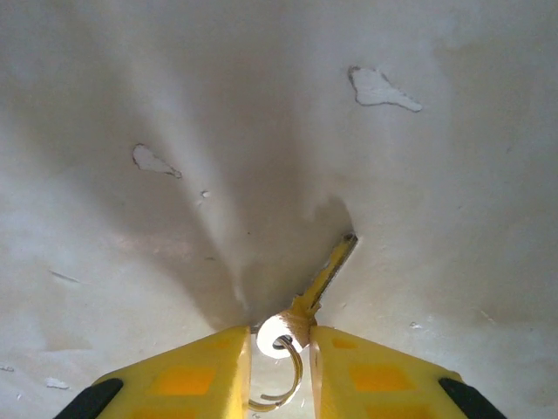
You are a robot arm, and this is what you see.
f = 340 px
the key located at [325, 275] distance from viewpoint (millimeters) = 86
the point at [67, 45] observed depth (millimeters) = 71
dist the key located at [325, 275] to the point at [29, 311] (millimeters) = 84
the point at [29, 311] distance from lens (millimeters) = 96
